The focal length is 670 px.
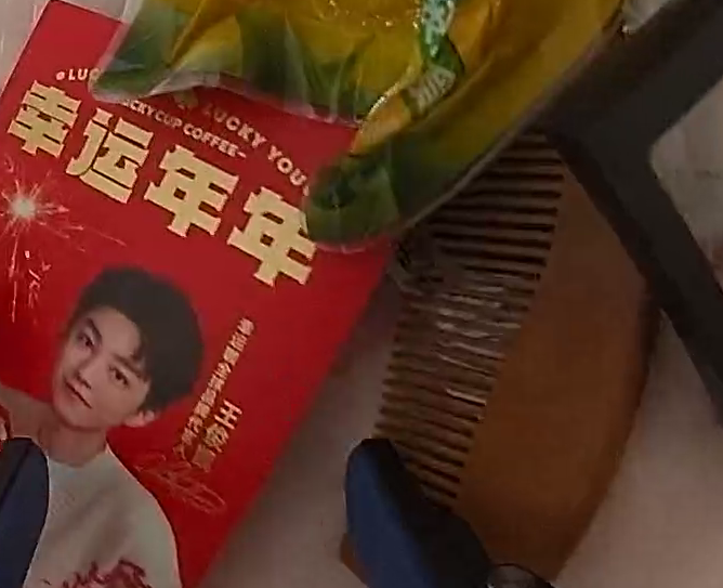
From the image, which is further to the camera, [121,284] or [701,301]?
[121,284]

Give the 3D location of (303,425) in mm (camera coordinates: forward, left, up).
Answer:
(125, 10, -25)

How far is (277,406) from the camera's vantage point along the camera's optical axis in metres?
0.12

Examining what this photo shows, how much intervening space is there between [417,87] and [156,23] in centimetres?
5.0

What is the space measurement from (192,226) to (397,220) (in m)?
0.04

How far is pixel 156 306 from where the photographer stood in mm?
116

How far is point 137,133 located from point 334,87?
38 mm

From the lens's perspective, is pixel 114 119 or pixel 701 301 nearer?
pixel 701 301

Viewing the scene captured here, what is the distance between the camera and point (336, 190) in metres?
0.10

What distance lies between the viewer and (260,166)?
112mm

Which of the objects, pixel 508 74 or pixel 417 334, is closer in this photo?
pixel 508 74

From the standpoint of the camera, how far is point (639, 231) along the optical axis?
0.278 ft

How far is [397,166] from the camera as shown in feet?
0.33

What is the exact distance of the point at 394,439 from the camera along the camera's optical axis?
0.12m

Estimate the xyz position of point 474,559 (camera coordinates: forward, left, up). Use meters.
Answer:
(0.087, -0.017, -0.036)

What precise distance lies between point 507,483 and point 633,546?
0.091 ft

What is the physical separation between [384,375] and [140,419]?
0.05 m

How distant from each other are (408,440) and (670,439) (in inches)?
1.87

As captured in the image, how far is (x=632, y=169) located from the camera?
0.270 ft

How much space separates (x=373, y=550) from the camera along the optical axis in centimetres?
10.0

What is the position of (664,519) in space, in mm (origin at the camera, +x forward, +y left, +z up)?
(106, -56, -39)
